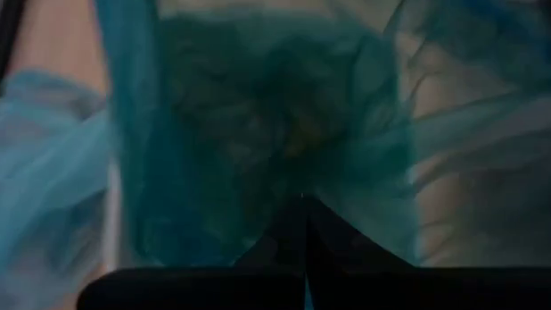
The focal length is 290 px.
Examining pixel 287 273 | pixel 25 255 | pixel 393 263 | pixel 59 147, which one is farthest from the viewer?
pixel 25 255

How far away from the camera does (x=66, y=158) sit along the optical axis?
10.88 inches

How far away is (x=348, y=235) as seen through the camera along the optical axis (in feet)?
0.235

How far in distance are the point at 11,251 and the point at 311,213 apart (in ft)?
1.216

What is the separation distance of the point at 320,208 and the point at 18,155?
0.317m

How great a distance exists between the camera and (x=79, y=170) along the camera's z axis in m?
0.285

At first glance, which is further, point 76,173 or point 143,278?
point 76,173

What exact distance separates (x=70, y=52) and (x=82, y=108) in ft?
0.770

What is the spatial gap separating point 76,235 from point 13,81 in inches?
7.58

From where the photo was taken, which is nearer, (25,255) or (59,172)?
(59,172)

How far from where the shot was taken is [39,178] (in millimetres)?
269

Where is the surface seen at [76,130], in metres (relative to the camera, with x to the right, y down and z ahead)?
(-0.194, -0.023, 0.281)

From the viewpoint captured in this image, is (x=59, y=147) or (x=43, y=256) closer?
(x=59, y=147)

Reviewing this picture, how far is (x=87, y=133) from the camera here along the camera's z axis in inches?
11.13

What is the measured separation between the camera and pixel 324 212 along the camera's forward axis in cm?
8.8

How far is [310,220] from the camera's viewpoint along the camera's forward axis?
8.3 cm

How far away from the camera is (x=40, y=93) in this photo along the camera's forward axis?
32.4 cm

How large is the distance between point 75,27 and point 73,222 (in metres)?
0.314

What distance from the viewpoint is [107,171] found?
32.0cm

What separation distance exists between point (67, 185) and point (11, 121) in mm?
127

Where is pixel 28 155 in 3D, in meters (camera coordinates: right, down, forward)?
(-0.232, 0.001, 0.271)

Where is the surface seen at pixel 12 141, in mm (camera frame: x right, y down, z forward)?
(-273, -14, 300)

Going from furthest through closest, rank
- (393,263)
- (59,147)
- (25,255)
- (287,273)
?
(25,255) → (59,147) → (393,263) → (287,273)
